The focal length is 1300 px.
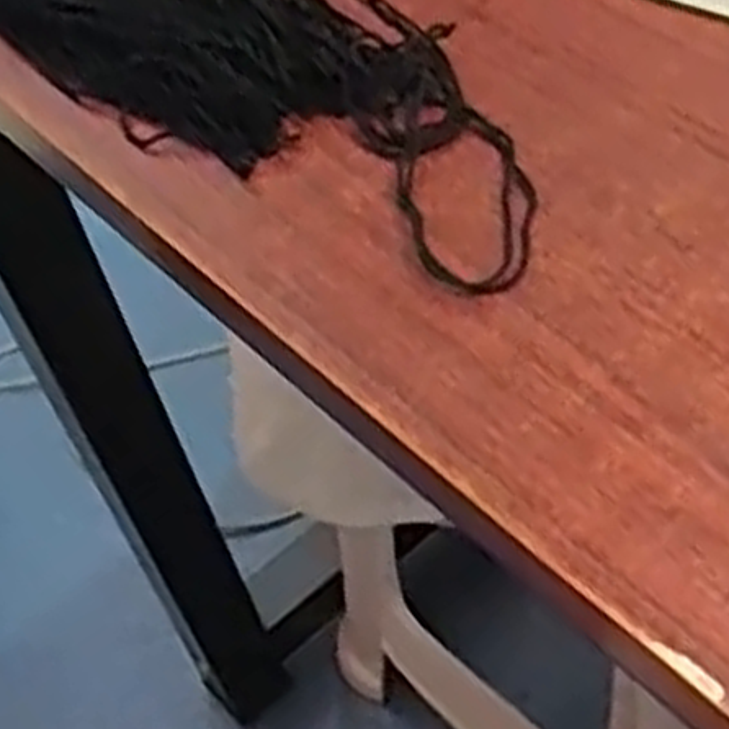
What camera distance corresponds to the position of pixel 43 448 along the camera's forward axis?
1272 mm

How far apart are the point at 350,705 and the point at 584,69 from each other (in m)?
0.735

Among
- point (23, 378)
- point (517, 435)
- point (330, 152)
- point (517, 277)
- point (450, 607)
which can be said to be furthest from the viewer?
point (23, 378)

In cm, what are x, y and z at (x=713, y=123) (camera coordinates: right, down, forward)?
(9.2, -6.3, 33.9)

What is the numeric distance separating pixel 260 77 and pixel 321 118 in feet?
0.069

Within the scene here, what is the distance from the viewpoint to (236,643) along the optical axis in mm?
1007

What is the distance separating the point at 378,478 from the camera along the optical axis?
2.353ft

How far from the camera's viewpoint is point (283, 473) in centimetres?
71.1

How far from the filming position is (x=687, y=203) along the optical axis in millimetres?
321

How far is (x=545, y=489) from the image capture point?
269 millimetres

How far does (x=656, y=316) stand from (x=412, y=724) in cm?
75.0

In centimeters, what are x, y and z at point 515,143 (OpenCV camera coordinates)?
(4.0, -5.8, 33.9)

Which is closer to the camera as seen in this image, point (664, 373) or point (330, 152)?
point (664, 373)

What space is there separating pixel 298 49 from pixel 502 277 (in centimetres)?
10.0

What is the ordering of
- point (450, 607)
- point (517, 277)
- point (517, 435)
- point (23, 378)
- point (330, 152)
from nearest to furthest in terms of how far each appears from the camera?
point (517, 435) < point (517, 277) < point (330, 152) < point (450, 607) < point (23, 378)

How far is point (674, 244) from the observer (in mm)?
312

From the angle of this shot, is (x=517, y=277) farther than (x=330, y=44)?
No

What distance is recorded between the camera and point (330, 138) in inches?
13.83

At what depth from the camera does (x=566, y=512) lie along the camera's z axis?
0.265 metres

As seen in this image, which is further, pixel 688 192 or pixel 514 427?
pixel 688 192

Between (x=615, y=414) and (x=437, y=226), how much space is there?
73mm

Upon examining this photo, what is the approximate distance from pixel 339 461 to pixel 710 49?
1.292ft

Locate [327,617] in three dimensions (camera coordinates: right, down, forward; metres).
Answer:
(-0.028, 0.196, 1.017)
